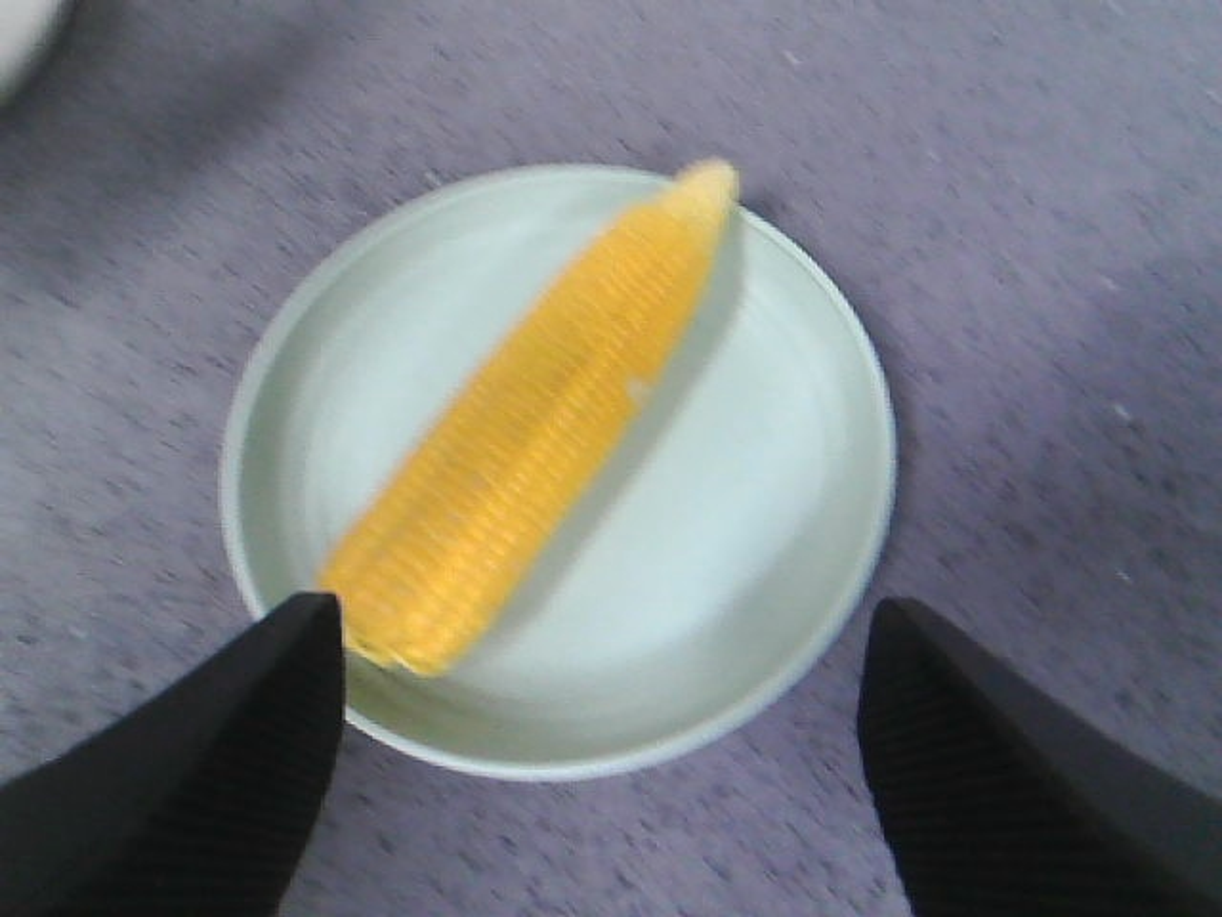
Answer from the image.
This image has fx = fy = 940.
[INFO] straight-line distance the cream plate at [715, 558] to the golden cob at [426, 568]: 9.0 cm
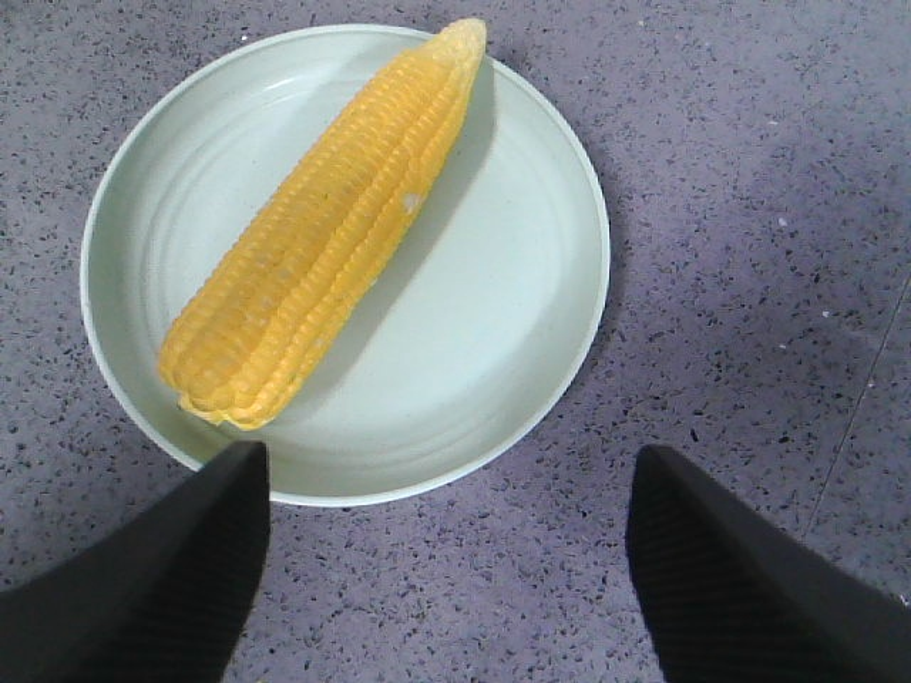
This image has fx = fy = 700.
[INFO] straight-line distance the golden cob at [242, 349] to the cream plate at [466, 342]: 8.6 cm
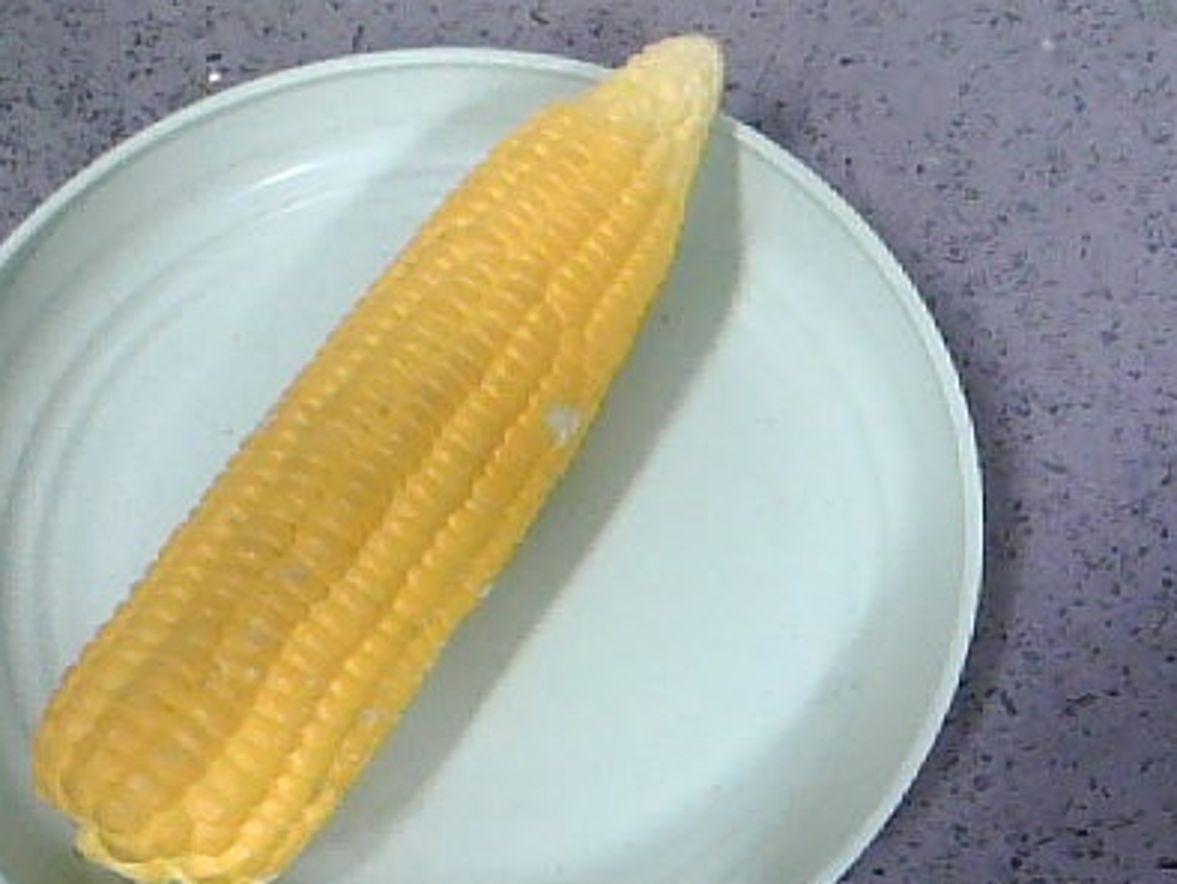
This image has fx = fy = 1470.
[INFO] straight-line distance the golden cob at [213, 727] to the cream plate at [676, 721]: 8.5 cm
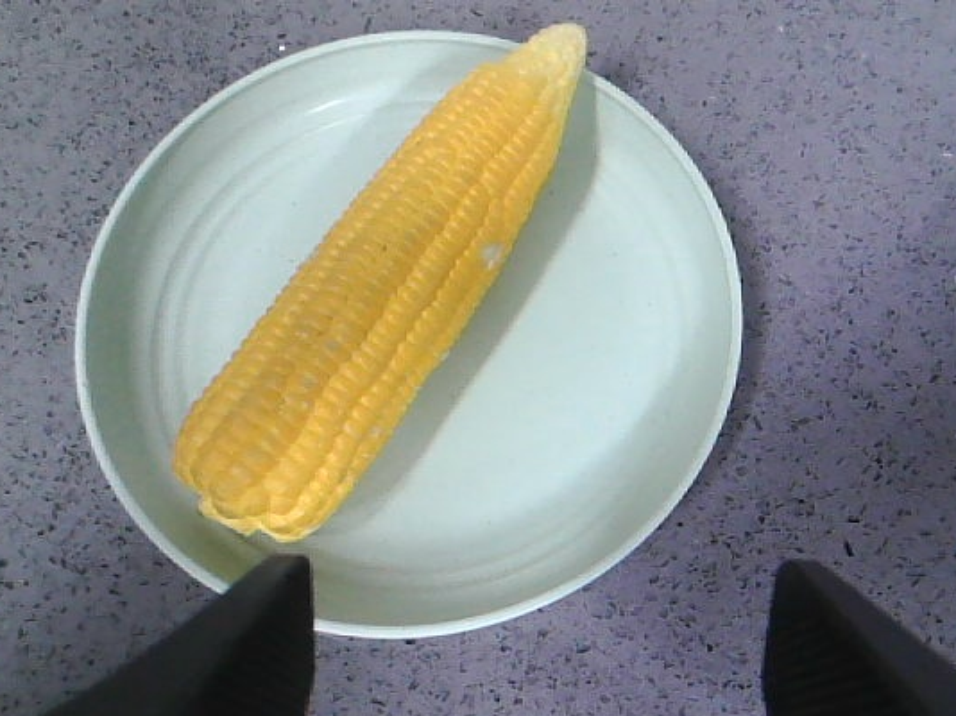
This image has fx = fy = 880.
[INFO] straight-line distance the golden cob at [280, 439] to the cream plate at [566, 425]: 8.8 cm
